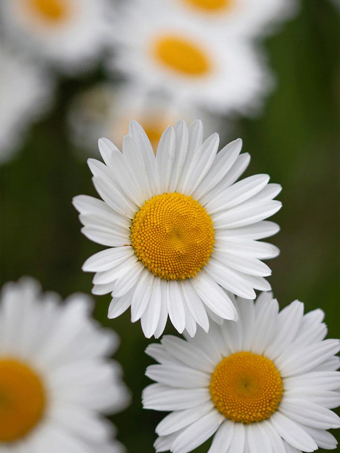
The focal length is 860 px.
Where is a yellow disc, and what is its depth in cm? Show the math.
Location: (172, 236)
Edge pixels: (157, 196), (188, 277)
Size in pixels = √((188 - 157)² + (277 - 196)²) = 87 px
Physical size ≈ 1.8 cm
Distance from the camera = focal length · physical size / size in pixels = 860 · 1.8 / 87 = 17.8 cm
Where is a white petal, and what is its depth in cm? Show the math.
Location: (179, 153)
Edge pixels: (173, 191), (183, 121)
Size in pixels = √((183 - 173)² + (191 - 121)²) = 71 px
Physical size ≈ 1.5 cm
Distance from the camera = focal length · physical size / size in pixels = 860 · 1.5 / 71 = 18.2 cm
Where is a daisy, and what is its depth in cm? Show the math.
Location: (177, 228)
Edge pixels: (164, 131), (194, 333)
Size in pixels = √((194 - 164)² + (333 - 131)²) = 204 px
Physical size ≈ 4.3 cm
Distance from the camera = focal length · physical size / size in pixels = 860 · 4.3 / 204 = 18.1 cm
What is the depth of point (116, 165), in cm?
17.6
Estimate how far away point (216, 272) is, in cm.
18.4
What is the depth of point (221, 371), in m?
0.186
